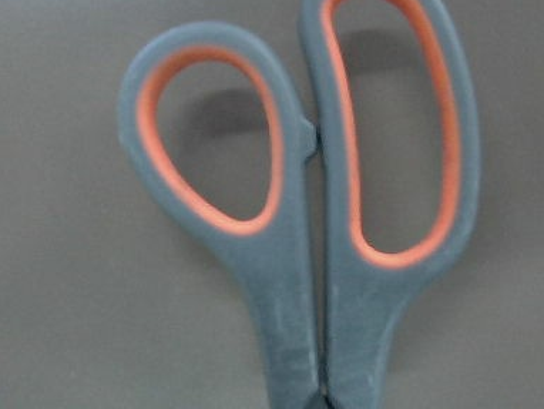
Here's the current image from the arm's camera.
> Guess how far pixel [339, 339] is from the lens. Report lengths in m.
roughly 0.16 m
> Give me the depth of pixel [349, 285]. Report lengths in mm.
roughly 158 mm
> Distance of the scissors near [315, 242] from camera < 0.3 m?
yes
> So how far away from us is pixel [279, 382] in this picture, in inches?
roughly 6 in
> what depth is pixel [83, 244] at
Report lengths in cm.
roughly 18 cm
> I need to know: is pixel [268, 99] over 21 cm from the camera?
no
